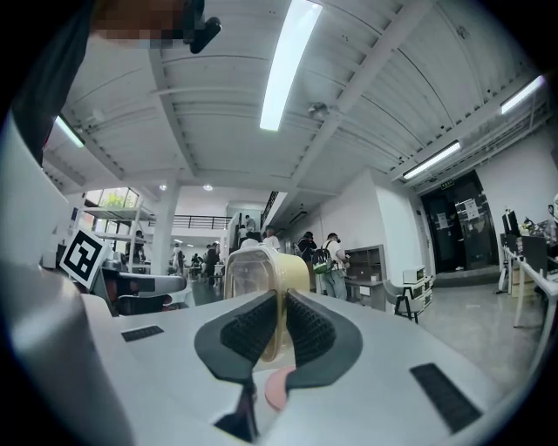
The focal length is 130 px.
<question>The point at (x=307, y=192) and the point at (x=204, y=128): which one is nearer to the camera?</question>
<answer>the point at (x=204, y=128)</answer>
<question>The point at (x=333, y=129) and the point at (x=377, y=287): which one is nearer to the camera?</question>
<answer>the point at (x=333, y=129)</answer>
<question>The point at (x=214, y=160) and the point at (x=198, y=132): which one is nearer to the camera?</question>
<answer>the point at (x=198, y=132)</answer>
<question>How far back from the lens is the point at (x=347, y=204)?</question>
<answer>2.95 meters</answer>
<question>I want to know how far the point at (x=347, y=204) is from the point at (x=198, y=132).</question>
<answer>3.30 meters</answer>
